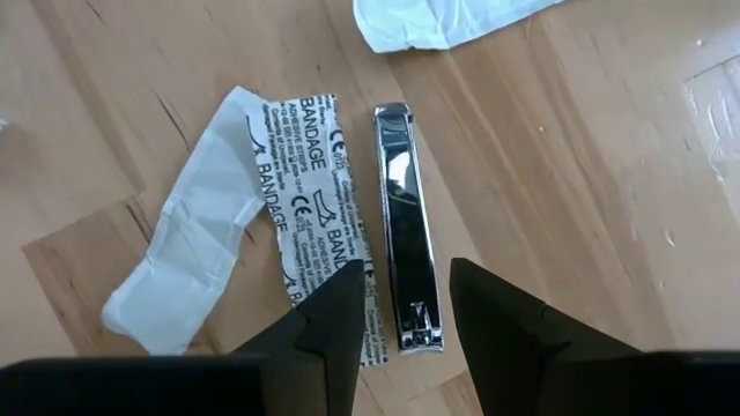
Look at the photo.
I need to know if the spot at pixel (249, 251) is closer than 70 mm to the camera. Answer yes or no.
No
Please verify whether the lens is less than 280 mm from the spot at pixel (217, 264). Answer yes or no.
Yes
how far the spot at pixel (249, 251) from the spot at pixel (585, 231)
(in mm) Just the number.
114
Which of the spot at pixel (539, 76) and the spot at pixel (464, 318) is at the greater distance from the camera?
spot at pixel (539, 76)
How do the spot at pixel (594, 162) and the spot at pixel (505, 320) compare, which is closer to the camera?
spot at pixel (505, 320)
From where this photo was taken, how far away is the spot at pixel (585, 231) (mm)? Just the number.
128
